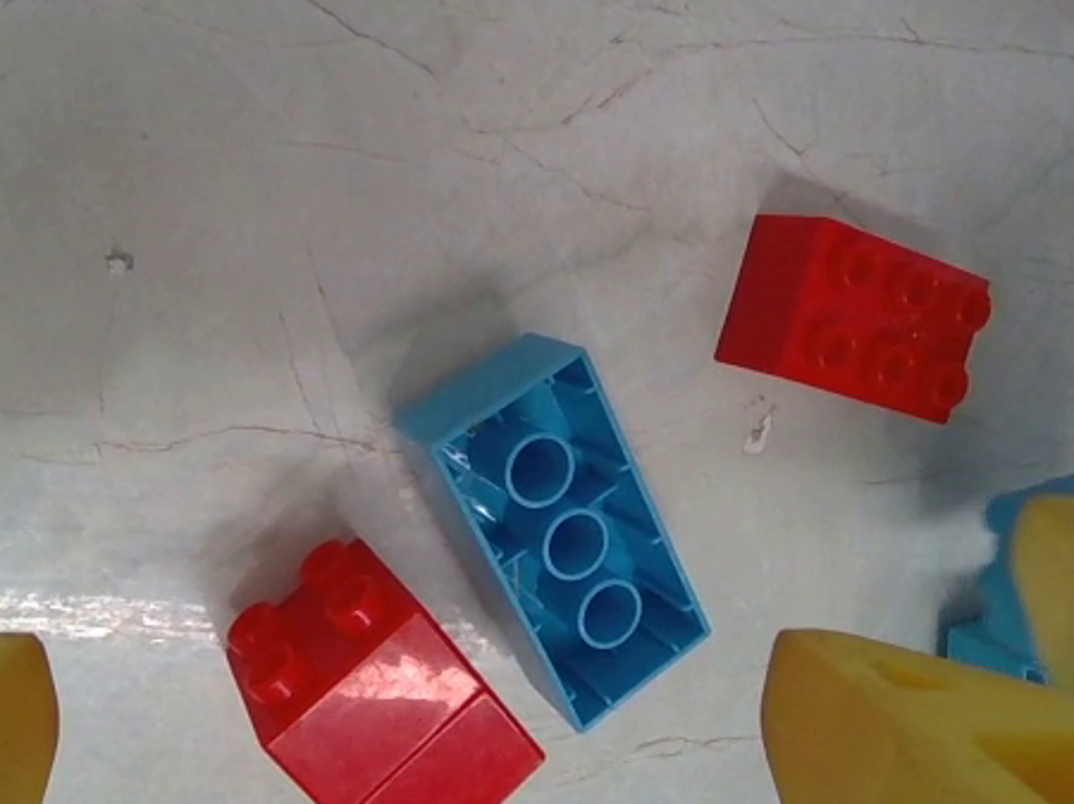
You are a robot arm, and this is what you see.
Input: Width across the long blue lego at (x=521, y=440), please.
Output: ~33 millimetres.
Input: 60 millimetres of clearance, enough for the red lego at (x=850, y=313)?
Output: Yes.
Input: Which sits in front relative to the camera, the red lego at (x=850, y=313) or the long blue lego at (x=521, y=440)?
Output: The long blue lego.
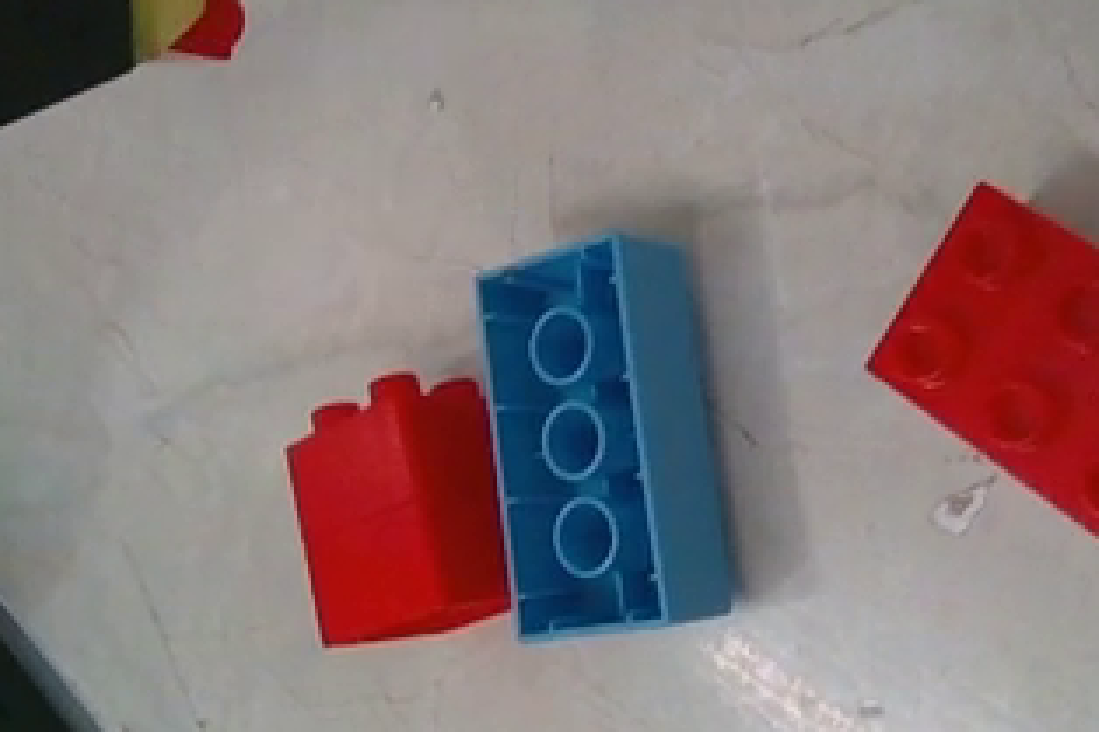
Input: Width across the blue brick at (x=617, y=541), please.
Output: ~36 millimetres.
